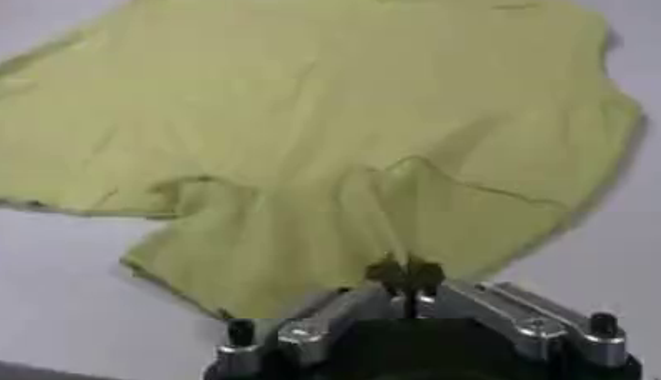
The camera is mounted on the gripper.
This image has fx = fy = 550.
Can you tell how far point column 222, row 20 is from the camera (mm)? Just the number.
566
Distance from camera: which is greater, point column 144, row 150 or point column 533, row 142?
point column 144, row 150
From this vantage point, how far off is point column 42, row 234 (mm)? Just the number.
299
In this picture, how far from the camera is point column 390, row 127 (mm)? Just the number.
341
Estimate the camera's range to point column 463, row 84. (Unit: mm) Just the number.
379
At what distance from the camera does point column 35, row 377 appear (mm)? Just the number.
229
